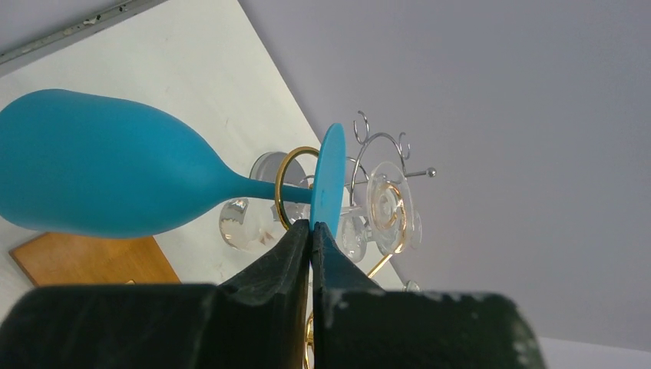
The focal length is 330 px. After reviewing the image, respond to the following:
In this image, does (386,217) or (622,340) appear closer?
(386,217)

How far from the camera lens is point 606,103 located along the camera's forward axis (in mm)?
494

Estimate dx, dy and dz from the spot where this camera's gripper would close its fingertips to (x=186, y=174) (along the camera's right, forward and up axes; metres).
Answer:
(-0.059, 0.005, 0.023)

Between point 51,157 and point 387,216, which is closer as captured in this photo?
point 51,157

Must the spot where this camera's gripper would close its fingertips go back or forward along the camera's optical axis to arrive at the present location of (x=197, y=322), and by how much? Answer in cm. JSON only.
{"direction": "back", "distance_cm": 11.7}

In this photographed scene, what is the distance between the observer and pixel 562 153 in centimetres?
57.3

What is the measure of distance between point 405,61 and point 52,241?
21.93 inches

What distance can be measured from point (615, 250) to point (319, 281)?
0.84 m

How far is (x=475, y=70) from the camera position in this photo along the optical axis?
539 millimetres

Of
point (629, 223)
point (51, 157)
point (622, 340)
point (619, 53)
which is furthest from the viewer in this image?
point (622, 340)

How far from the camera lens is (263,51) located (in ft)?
2.15

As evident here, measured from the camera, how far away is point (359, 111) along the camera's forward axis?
2.235 feet

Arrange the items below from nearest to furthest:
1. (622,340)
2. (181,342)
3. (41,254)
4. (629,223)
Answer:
(181,342)
(41,254)
(629,223)
(622,340)

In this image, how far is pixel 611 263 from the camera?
27.32 inches

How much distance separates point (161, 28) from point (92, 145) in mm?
427

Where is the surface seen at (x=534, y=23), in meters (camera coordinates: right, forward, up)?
(0.298, 0.463, 0.233)

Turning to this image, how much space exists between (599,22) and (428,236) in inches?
21.87

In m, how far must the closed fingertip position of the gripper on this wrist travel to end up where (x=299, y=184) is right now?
0.52

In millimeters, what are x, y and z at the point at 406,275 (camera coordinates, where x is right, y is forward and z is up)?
(256, 1025, -268)

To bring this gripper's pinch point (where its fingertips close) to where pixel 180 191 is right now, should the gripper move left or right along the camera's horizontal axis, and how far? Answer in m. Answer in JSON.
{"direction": "left", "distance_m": 0.061}

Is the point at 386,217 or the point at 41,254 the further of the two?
the point at 41,254

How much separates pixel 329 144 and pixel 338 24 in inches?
19.57

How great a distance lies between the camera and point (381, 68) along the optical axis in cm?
60.1

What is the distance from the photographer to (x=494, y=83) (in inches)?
21.28

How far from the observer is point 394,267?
1017 millimetres

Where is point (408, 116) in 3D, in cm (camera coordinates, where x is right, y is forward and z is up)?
(16.4, 64.6, 14.0)

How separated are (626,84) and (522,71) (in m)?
0.13
